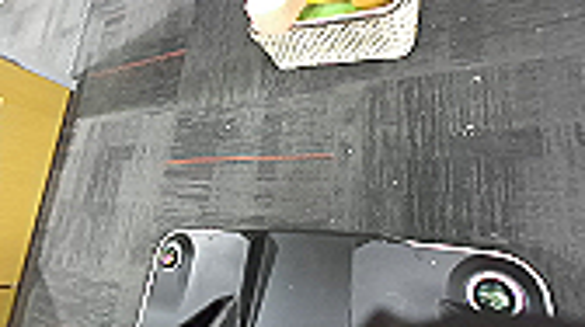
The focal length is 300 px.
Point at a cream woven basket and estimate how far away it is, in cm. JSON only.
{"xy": [370, 36], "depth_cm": 71.8}
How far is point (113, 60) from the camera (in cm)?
142.8
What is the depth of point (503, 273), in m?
0.366
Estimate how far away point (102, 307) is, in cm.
105.1
